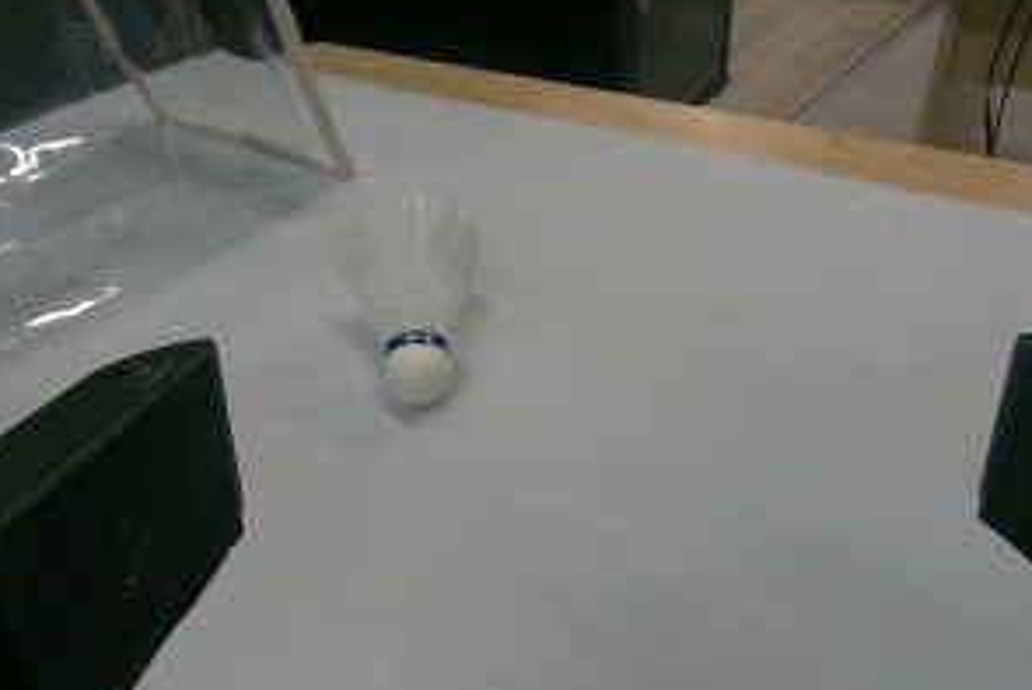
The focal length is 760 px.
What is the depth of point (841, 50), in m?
2.362
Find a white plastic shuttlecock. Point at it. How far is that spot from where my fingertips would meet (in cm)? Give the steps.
Where the fingertips would meet: pixel (615, 422), depth ≈ 11.2 cm
White plastic shuttlecock: pixel (411, 243), depth ≈ 30.5 cm
Ahead = object depth - fingertip depth = 30.5 - 11.2 = 19.3 cm
Right of the fingertips ≈ -6.6 cm
Down from the fingertips ≈ -6.0 cm
Straight-line distance = √(ahead² + right² + down²) = √(19.3² + (-6.6)² + (-6.0)²) = 21.3 cm
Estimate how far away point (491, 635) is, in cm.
22.1
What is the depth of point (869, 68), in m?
2.229
